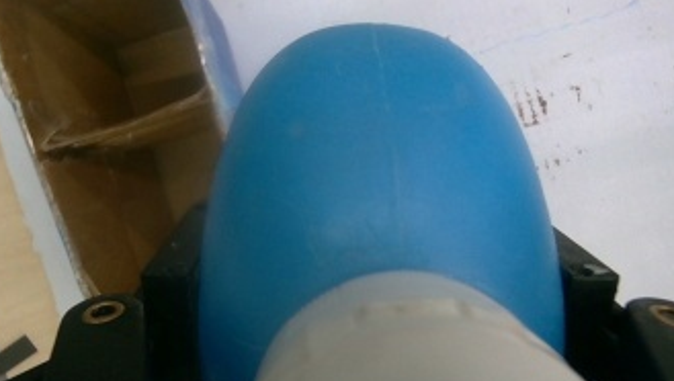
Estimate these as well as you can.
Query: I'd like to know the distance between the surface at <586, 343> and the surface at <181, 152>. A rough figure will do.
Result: 37 cm
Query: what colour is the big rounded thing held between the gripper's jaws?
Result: blue
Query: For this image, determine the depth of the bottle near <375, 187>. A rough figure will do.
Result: 7 cm
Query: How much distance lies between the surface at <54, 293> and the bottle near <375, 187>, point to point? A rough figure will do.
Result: 45 cm
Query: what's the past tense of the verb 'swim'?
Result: swam
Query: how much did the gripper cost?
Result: i can't tell what the gripper cost from a photo.
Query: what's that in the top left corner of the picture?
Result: an open cardboard box with a divider
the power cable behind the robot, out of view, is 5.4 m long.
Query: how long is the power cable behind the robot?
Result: 5.4 m
